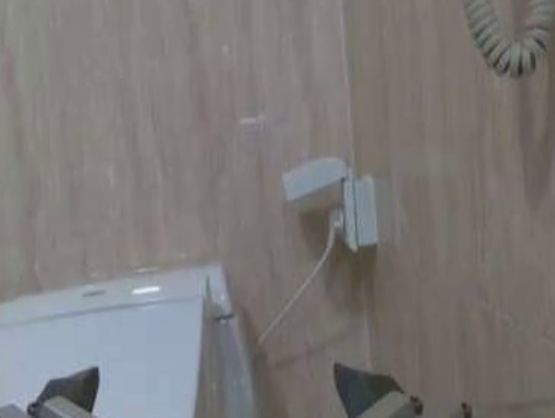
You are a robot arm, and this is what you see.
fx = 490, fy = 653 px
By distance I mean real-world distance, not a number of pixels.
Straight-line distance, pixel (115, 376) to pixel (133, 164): 19.4 inches.
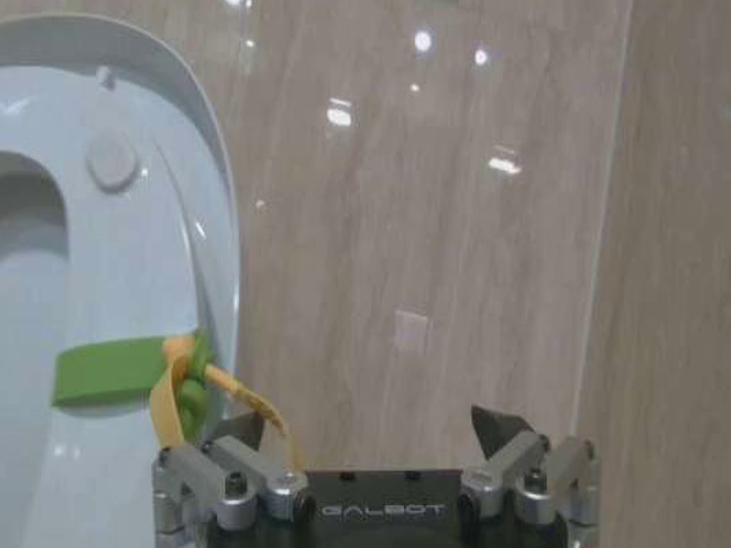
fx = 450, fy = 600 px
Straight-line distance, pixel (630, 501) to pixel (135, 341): 16.4 inches.
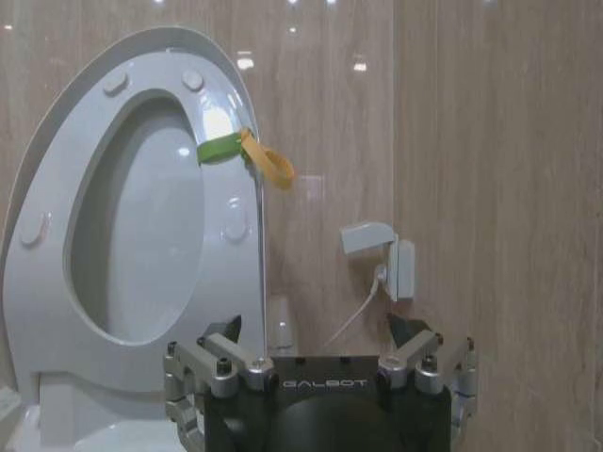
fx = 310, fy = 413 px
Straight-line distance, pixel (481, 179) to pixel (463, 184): 1.9 inches.
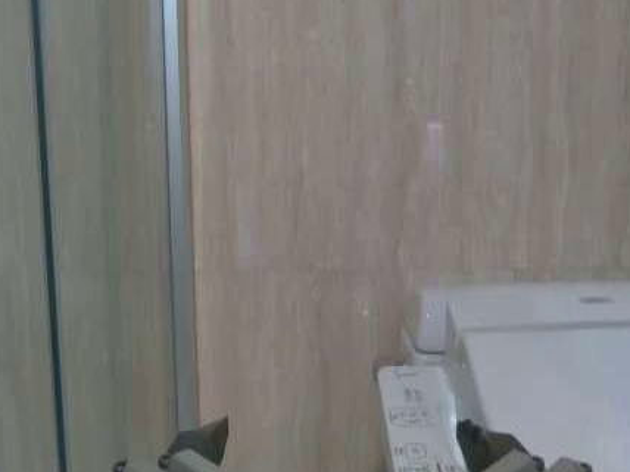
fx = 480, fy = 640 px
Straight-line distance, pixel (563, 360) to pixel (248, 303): 20.3 inches.
